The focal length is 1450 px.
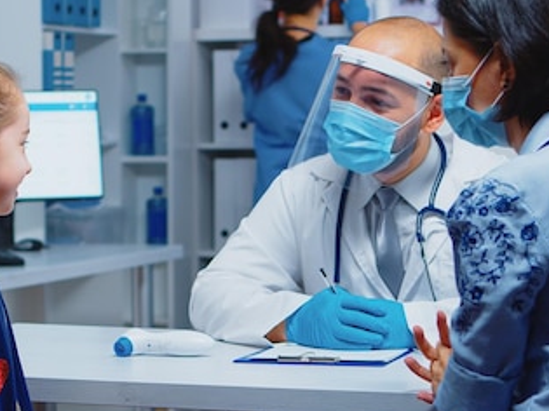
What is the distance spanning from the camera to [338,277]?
248 centimetres

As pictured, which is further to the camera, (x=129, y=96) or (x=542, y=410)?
(x=129, y=96)

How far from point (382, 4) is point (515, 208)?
3.57 meters

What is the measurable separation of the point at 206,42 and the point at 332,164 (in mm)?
2376

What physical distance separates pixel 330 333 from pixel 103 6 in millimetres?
2684

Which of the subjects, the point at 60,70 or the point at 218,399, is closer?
the point at 218,399

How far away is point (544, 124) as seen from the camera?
1.61 meters

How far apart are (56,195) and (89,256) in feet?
0.69

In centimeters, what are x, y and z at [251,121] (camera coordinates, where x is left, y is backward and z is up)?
(7, -462, 27)

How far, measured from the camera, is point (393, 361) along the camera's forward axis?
2121 mm

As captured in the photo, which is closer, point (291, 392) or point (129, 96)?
point (291, 392)

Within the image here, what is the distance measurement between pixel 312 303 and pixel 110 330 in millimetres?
432

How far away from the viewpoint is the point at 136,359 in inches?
84.7

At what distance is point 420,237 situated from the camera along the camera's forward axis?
95.4 inches

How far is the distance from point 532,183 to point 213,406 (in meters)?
0.63

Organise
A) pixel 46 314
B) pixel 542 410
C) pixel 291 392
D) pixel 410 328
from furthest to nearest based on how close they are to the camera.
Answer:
pixel 46 314
pixel 410 328
pixel 291 392
pixel 542 410

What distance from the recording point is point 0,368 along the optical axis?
178 centimetres

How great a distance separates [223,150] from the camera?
4.96m

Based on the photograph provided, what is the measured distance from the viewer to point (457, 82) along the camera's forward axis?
1.74 meters

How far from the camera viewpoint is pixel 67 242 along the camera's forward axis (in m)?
4.44

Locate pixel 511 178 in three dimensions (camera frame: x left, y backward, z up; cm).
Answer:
(-24, -147, 3)

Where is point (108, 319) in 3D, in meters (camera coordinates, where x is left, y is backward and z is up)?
(0.51, -4.45, -0.35)

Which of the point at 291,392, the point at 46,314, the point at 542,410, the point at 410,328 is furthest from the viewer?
the point at 46,314
